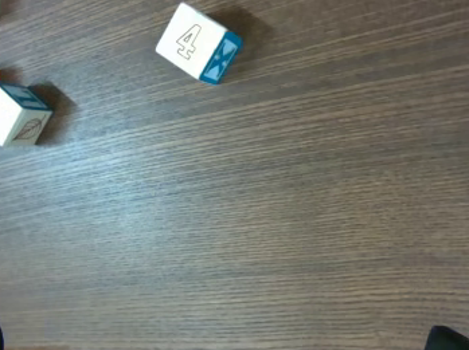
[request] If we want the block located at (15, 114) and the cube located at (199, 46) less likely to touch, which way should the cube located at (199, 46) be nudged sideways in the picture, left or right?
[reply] Right.
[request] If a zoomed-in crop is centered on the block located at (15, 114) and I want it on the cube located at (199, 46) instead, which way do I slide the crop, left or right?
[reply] Right.
